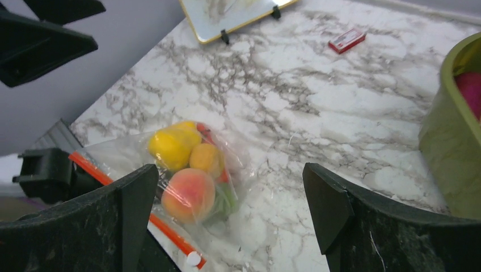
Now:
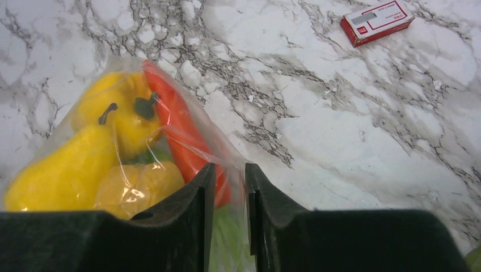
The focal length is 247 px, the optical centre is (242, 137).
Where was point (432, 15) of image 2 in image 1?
[376, 31]
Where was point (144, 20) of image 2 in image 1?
[221, 68]
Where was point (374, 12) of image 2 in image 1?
[344, 35]
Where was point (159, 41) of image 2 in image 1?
[231, 76]
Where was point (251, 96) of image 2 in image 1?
[289, 89]
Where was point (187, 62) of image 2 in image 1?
[250, 82]
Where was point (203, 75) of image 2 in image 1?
[261, 86]
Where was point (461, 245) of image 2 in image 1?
[419, 129]
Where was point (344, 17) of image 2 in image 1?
[329, 42]
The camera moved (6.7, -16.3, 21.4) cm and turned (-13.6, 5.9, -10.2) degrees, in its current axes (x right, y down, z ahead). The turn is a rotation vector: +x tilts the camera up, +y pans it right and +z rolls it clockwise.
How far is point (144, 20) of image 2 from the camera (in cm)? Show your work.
Match in image 1: (221, 68)
Lens distortion: small
Without the rotation = (221, 68) rotated by (13.6, -5.9, 10.2) degrees = (211, -8)
Shift in x = 211 - 144 = 67 px
Pixels from centre = 211 - 242 = -31 px
Depth = (focal length * move right - pixels from centre * move ahead) / shift = (247 * 6.7 - (-31) * 21.4) / 67 = (1654.9 - (-663.4)) / 67 = 2318.3 / 67 = 34.6 cm
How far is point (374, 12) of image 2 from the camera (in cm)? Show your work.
Match in image 1: (344, 35)
Lens distortion: small
Without the rotation = (344, 35) rotated by (13.6, -5.9, 10.2) degrees = (349, -15)
Shift in y = -15 - 12 = -27 px
Pixels from centre = -15 - 137 = -152 px
Depth = (focal length * move down - pixels from centre * move ahead) / shift = (247 * (-16.3) - (-152) * 21.4) / (-27) = (-4026.1 - (-3252.8)) / (-27) = -773.3 / (-27) = 28.6 cm
